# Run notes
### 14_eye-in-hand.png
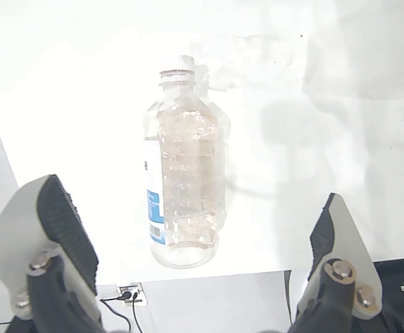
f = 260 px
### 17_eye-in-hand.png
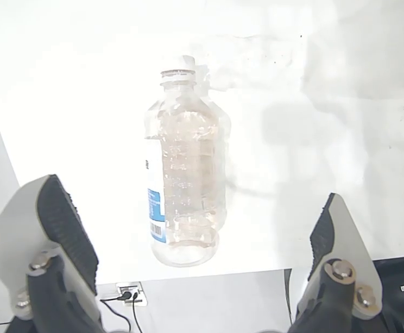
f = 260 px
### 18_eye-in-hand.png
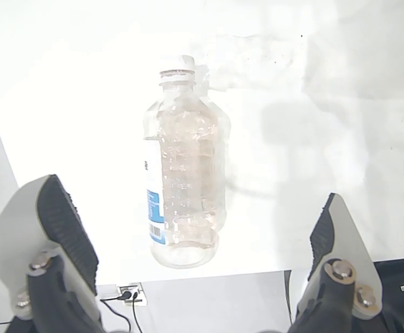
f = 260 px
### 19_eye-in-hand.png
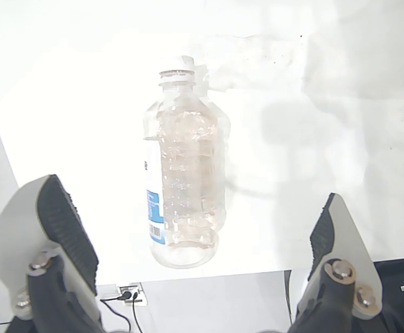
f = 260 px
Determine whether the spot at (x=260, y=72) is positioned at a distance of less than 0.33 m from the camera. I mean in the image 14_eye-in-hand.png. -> yes
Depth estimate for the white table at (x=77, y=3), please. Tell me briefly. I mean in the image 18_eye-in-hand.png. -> 0.259 m from the camera.
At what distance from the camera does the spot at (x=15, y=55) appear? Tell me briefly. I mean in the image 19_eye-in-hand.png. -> Around 0.282 m.
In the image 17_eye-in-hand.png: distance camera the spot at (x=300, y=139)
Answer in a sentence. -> I'd estimate 0.252 m.
